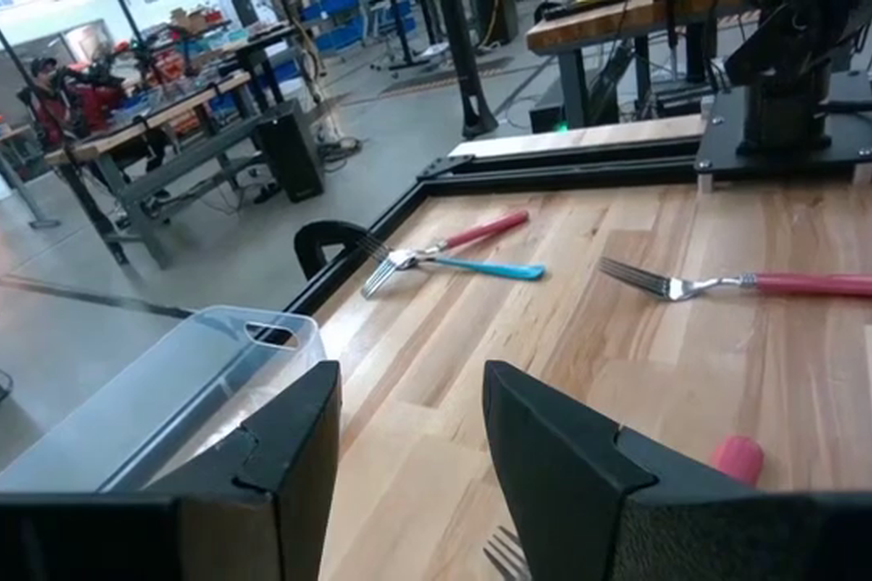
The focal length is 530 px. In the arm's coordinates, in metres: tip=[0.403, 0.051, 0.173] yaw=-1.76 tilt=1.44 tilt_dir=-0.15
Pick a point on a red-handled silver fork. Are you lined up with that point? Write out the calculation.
Red-handled silver fork: pixel (777, 283)
Going straight down, the gripper lands: below the image
Error right in the image ≈ 0.226 m
Error up in the image ≈ 0.223 m
Image right, in the arm's axes = (cos(yaw), sin(yaw)) = (cos(-1.76), sin(-1.76)) = (-0.188, -0.982)
Image up, in the arm's axes = (-sin(yaw), cos(yaw)) = (0.982, -0.188)
Move = error right × image right + error up × image up = 0.226 × (-0.188, -0.982) + 0.223 × (0.982, -0.188) = (0.176, -0.264) m
New position = tip + move = (0.403, 0.051) + (0.176, -0.264) = (0.579, -0.213) m
Distance to move = √(0.176² + (-0.264)²) = 0.317 m
Lined up (within 0.02 m)? 0.317 ≥ 0.02, so no
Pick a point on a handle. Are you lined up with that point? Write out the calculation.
Handle: pixel (522, 273)
Going straight down, the gripper lands: below the image
Error right in the image ≈ 0.080 m
Error up in the image ≈ 0.328 m
Image right, in the arm's axes = (cos(yaw), sin(yaw)) = (cos(-1.76), sin(-1.76)) = (-0.188, -0.982)
Image up, in the arm's axes = (-sin(yaw), cos(yaw)) = (0.982, -0.188)
Move = error right × image right + error up × image up = 0.080 × (-0.188, -0.982) + 0.328 × (0.982, -0.188) = (0.307, -0.140) m
New position = tip + move = (0.403, 0.051) + (0.307, -0.140) = (0.710, -0.089) m
Distance to move = √(0.307² + (-0.140)²) = 0.337 m
Lined up (within 0.02 m)? 0.337 ≥ 0.02, so no
